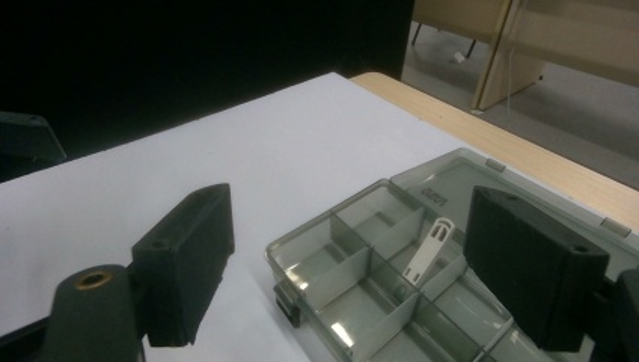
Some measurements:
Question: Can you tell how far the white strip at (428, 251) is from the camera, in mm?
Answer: I'd say 252 mm.

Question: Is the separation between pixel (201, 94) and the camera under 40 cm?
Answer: no

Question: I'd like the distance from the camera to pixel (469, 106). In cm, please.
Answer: 169.8 cm or so.

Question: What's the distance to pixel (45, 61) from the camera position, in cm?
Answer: Somewhere near 56.4 cm.

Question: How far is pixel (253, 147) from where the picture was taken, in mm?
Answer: It's roughly 417 mm from the lens.

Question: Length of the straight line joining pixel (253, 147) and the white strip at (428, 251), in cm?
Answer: 25.4 cm or so.

